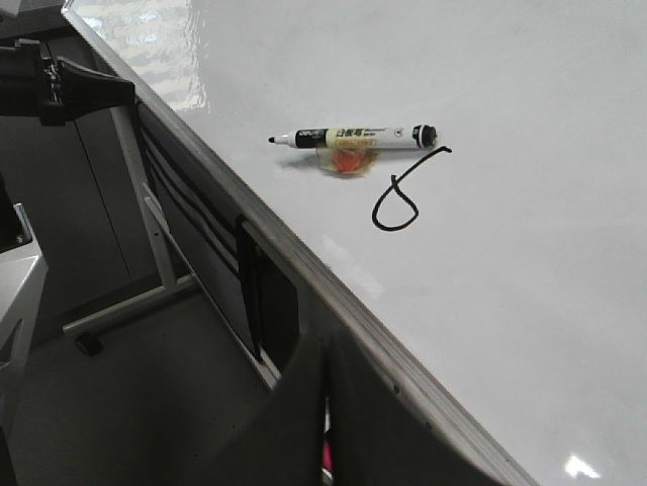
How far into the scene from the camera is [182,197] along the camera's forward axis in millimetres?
761

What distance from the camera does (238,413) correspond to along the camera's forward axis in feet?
3.883

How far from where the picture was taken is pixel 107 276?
129.6 centimetres

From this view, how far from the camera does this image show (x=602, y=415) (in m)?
0.248

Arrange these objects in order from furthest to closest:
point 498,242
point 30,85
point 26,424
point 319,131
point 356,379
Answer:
1. point 26,424
2. point 30,85
3. point 319,131
4. point 498,242
5. point 356,379

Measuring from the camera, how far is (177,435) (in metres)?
1.143

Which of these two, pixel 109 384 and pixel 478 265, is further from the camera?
pixel 109 384

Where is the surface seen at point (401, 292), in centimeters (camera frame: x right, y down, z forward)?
(4.8, 3.9, 32.1)

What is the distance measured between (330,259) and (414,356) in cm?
9.4

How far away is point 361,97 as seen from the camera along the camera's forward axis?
1.293ft

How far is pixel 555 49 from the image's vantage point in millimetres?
322

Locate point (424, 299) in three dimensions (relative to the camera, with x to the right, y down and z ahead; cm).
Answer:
(6.1, 4.2, 31.2)

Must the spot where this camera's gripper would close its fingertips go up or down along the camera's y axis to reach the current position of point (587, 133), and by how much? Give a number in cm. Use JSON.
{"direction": "up", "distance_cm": 9.0}

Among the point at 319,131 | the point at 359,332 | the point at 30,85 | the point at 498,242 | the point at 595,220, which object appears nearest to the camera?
the point at 595,220

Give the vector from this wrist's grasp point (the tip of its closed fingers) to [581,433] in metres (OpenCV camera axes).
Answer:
(0.126, 0.069, 0.132)

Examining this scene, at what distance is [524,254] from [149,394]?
3.783 feet

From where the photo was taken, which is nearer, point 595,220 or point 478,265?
point 595,220

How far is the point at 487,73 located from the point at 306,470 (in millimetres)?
332

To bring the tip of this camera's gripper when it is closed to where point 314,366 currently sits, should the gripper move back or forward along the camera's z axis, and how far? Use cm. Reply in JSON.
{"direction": "back", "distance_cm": 2.6}

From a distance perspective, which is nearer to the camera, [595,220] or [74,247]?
[595,220]

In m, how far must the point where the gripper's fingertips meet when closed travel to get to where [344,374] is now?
0.030

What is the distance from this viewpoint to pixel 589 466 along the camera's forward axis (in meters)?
0.244

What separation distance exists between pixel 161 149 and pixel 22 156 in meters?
0.451

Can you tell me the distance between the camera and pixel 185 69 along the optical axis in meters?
0.569

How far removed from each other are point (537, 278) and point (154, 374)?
1181mm

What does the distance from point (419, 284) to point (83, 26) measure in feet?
2.456

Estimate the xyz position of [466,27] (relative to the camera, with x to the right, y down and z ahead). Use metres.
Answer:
(0.101, -0.149, 0.364)
